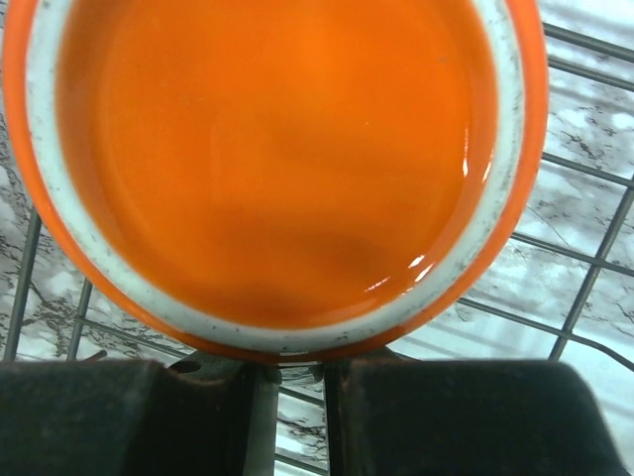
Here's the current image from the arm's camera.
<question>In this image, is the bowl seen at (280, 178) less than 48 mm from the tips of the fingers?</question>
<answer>No.</answer>
